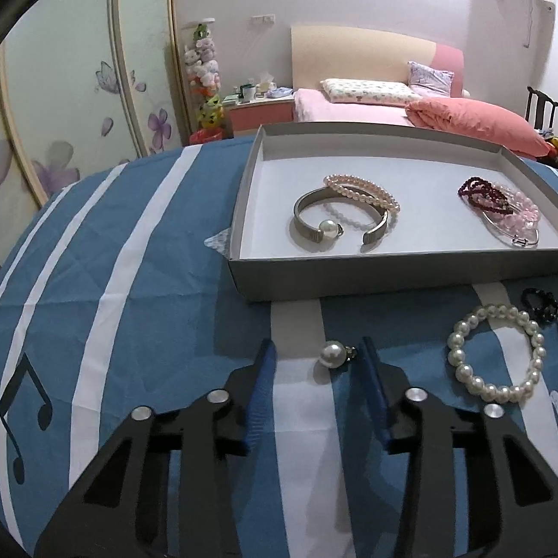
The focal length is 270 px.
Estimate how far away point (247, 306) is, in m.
0.14
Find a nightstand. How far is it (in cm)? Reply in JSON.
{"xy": [245, 117], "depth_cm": 155.0}
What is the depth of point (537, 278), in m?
0.16
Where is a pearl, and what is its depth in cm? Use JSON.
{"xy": [333, 353], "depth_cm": 12.0}
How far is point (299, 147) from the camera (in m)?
0.26
